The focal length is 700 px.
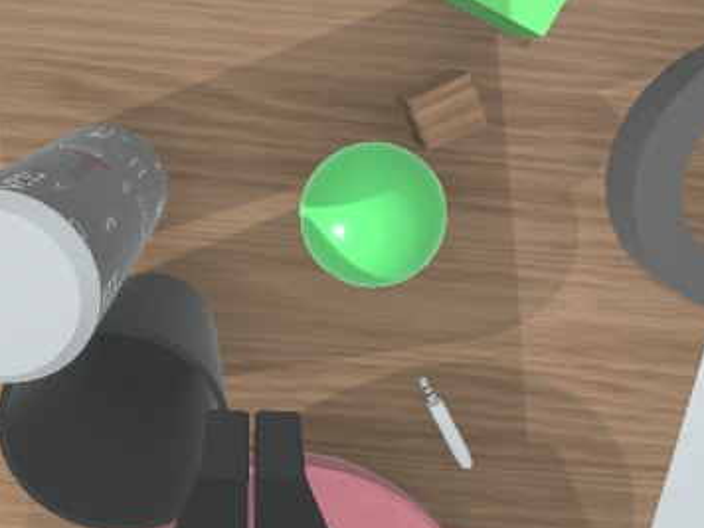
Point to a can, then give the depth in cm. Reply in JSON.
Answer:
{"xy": [30, 254], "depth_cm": 16.2}

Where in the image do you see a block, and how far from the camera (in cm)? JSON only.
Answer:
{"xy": [441, 109], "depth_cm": 26.6}

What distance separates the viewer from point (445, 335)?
33.1 centimetres

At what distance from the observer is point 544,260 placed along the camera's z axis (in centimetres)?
32.4

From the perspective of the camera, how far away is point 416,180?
0.26m

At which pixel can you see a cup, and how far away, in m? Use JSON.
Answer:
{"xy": [119, 412], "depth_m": 0.295}

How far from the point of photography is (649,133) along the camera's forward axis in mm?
287

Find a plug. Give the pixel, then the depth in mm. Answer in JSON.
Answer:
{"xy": [445, 426], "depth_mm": 338}

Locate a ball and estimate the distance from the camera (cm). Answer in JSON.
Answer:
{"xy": [372, 214], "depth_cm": 25.1}

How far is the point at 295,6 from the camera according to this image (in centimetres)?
27.8

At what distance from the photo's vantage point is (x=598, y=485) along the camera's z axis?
36.5 cm

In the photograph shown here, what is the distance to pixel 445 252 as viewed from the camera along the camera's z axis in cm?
31.8
